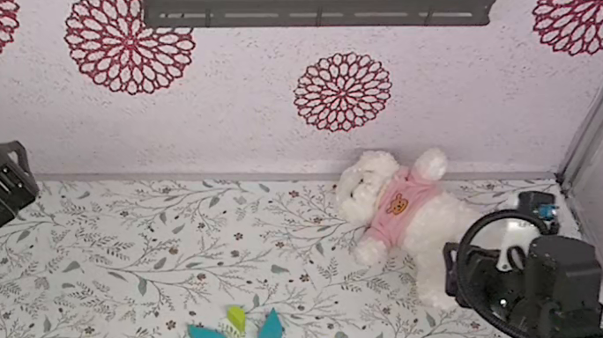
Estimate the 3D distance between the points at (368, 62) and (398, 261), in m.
0.339
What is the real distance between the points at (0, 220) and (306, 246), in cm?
60.1
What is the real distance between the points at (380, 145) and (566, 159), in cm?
35.9
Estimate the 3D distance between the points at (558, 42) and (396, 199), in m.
0.363
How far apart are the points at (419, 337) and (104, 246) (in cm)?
54.4
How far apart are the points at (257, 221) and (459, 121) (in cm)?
41.0
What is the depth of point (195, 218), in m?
1.183
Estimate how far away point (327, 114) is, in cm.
118.8
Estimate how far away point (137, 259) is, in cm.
111.9
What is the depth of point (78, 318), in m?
1.047
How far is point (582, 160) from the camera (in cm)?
122.2
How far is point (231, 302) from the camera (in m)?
1.065
